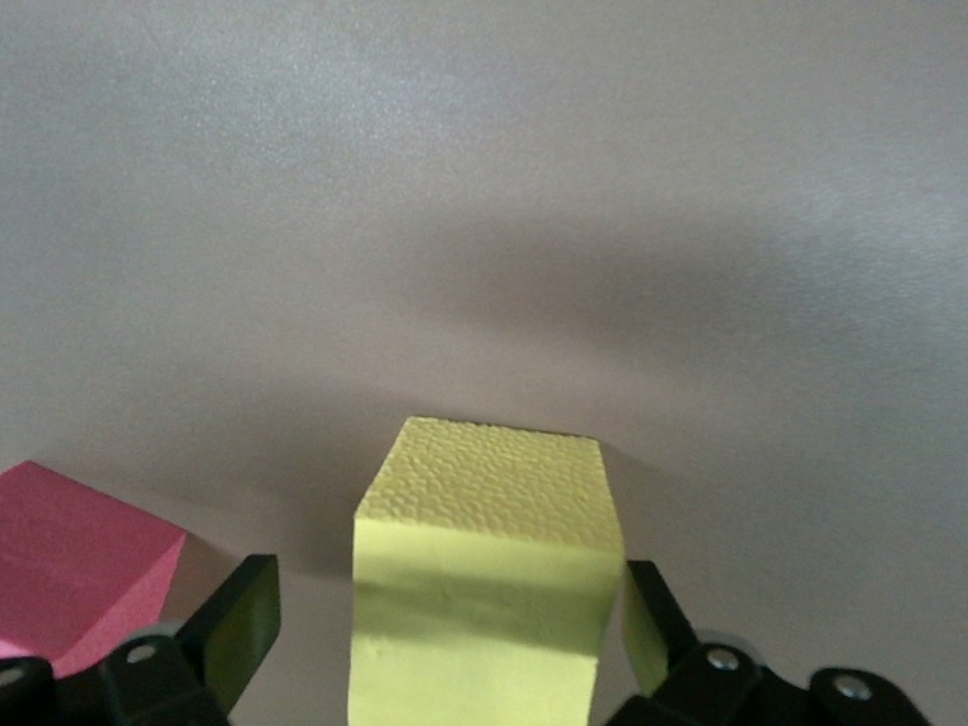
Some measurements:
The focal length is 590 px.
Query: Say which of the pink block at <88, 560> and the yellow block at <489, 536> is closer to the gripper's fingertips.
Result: yellow block
